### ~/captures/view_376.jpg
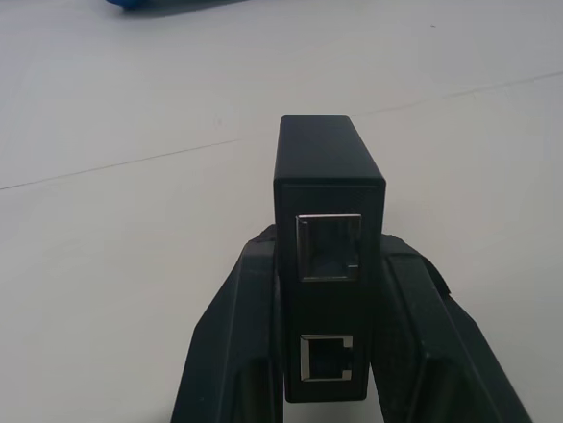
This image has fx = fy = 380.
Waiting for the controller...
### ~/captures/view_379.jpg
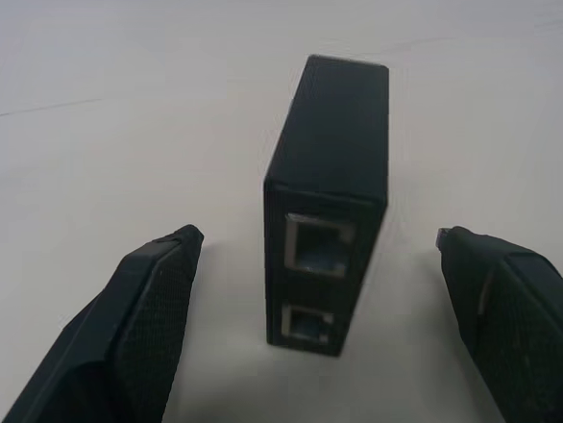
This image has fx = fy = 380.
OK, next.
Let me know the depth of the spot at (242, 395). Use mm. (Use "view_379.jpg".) 90
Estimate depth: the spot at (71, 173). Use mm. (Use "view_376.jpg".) 205
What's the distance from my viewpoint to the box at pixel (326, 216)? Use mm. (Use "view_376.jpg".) 68
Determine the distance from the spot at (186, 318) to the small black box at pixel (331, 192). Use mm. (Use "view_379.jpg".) 51
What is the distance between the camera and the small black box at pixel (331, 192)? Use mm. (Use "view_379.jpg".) 62
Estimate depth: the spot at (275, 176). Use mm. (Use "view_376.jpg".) 69
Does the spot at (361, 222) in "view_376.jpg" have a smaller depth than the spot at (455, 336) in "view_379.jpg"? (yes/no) Yes
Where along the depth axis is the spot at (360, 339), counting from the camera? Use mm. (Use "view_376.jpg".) 75
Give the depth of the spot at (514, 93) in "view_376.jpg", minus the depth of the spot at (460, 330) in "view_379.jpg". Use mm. 164
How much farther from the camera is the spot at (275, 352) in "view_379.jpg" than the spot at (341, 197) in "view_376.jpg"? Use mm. 29
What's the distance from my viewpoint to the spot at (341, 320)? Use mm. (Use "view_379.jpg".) 82
